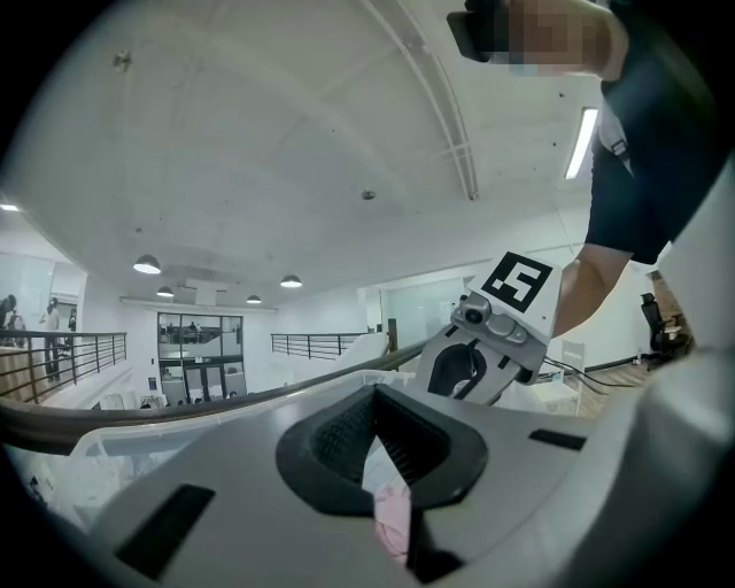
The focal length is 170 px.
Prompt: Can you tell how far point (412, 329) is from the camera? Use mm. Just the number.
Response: 5375

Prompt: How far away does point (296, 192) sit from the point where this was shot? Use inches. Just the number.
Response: 111.6

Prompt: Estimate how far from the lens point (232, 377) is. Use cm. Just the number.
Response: 586.5

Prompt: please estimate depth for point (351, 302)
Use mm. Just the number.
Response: 4907

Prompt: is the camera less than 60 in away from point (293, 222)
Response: No

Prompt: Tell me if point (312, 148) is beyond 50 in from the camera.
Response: Yes

